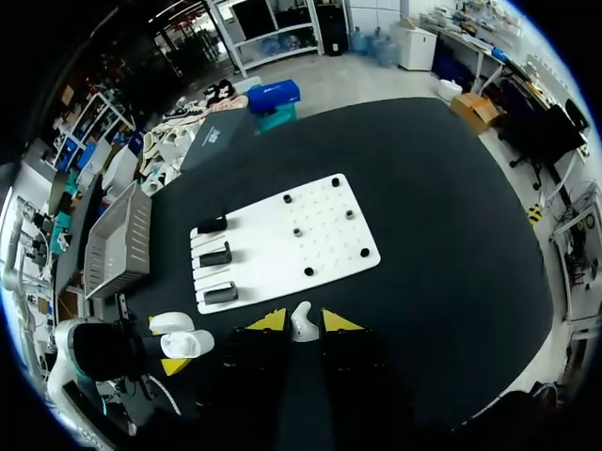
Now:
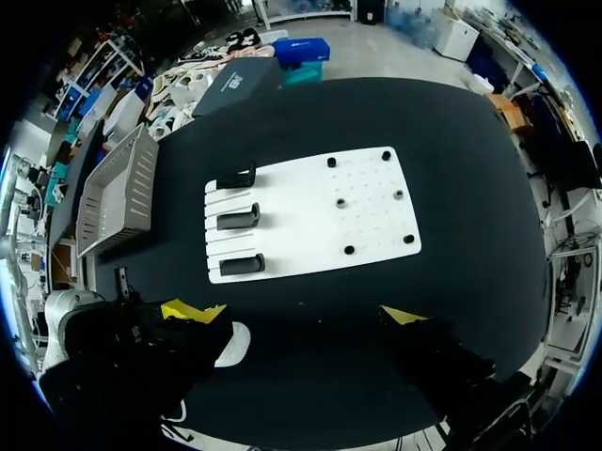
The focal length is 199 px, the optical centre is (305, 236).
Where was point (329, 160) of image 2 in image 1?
[285, 197]
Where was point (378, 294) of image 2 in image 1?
[344, 309]
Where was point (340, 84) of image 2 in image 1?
[295, 125]
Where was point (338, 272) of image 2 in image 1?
[302, 294]
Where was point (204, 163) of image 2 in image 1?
[189, 212]
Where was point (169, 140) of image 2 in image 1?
[160, 195]
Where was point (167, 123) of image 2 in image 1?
[160, 178]
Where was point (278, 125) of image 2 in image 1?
[245, 173]
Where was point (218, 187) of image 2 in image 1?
[199, 232]
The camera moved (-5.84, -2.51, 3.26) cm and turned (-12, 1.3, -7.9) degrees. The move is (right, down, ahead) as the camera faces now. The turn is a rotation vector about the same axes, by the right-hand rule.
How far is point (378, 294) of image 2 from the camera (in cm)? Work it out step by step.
Match in image 1: (344, 309)
Lens distortion: too large to triangulate
Depth ≈ 23.8 cm
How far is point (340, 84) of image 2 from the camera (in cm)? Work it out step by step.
Match in image 1: (295, 125)
Lens distortion: too large to triangulate
Depth ≈ 29.5 cm
